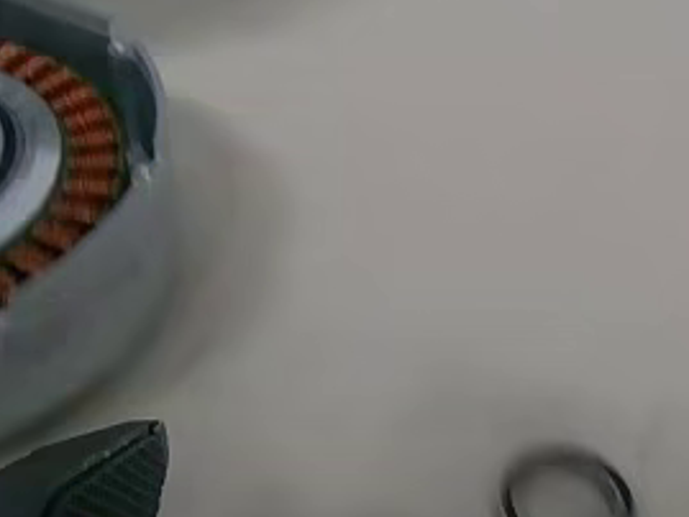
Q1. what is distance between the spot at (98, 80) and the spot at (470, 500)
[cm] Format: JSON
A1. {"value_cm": 9.7}

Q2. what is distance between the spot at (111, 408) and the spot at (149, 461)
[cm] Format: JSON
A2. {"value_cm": 6.1}

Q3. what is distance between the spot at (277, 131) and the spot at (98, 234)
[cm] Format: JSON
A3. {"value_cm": 6.6}

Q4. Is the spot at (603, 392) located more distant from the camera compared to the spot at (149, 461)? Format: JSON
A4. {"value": true}

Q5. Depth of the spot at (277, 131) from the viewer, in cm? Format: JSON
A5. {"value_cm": 20.5}

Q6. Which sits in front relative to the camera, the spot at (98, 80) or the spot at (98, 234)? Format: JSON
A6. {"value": "spot at (98, 234)"}

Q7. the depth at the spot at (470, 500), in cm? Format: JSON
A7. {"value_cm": 14.5}

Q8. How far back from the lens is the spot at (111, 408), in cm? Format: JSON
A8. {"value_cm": 15.8}

